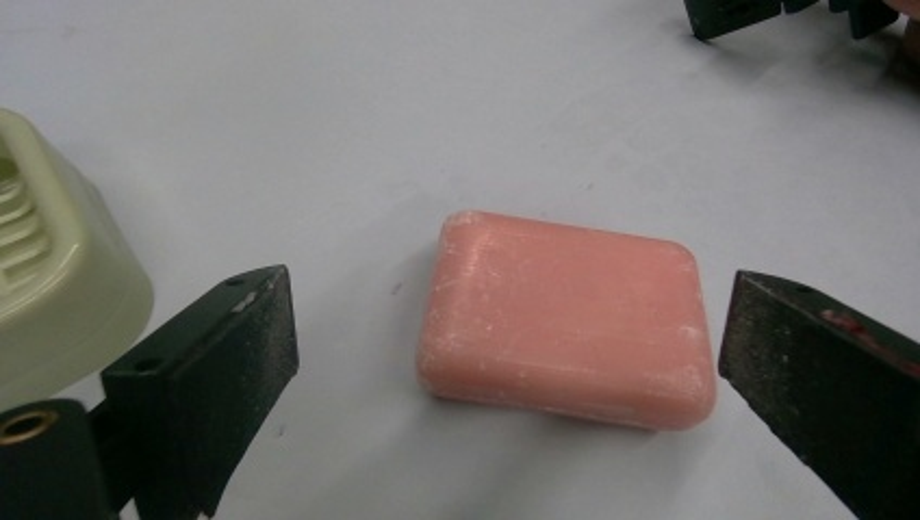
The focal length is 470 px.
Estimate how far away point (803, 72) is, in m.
0.240
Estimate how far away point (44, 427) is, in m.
0.054
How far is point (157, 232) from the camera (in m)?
0.160
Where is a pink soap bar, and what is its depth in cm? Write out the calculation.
Position in the image: (563, 332)
Edges: (430, 299), (709, 342)
Span in the image = √((709 - 430)² + (342 - 299)²) = 282 px
Actual span ≈ 7.3 cm
Distance from the camera = focal length × actual span / span in the image = 470 × 7.3 / 282 = 12.2 cm
